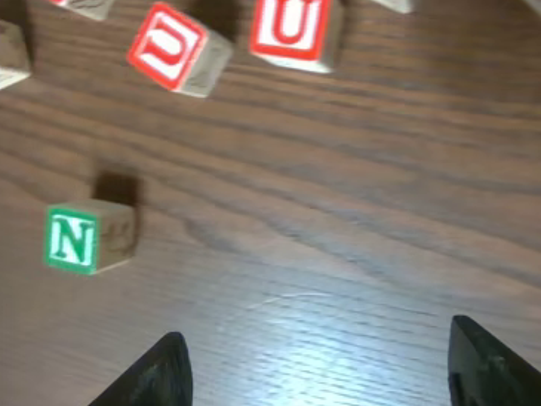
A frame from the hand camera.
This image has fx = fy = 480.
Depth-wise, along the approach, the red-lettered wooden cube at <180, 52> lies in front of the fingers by 14.3 cm.
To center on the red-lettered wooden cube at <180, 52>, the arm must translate left.
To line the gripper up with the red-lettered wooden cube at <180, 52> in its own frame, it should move 5.5 cm to the left and 3.8 cm up.
